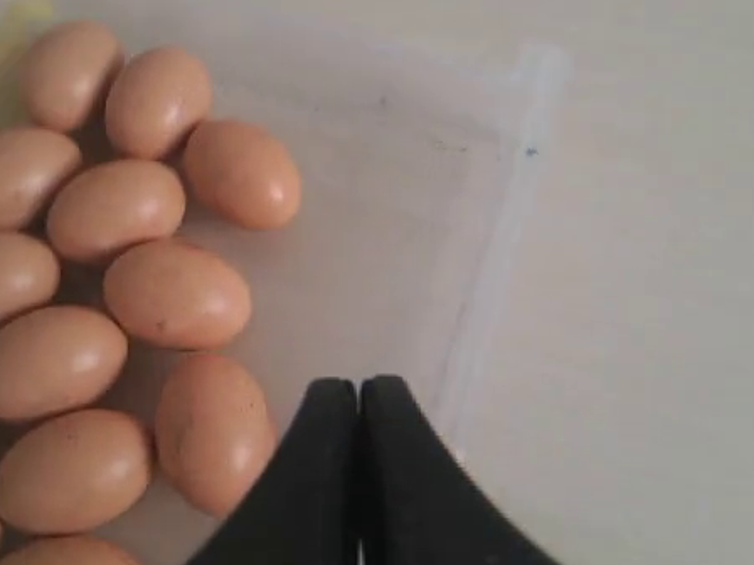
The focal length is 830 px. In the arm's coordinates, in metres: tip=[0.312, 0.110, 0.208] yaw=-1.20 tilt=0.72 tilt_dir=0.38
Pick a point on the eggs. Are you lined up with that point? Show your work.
Eggs: at (113, 207)
Where the gripper would land, going straight down: (340, 495)
Offset right in the picture: about -0.094 m
Offset up in the picture: about 0.107 m
Picture right, in the arm's axes = (cos(yaw), sin(yaw)) = (cos(-1.20), sin(-1.20)) = (0.362, -0.932)
Picture up, in the arm's axes = (-sin(yaw), cos(yaw)) = (0.932, 0.362)
Move = offset right * picture right + offset up * picture up = -0.094 * (0.362, -0.932) + 0.107 * (0.932, 0.362) = (0.066, 0.126) m
Target = tip + move = (0.312, 0.110) + (0.066, 0.126) = (0.378, 0.236) m
Length of the move = sqrt(0.066^2 + 0.126^2) = 0.142 m
Lined up (within 0.02 m)? 0.142 >= 0.02, so no
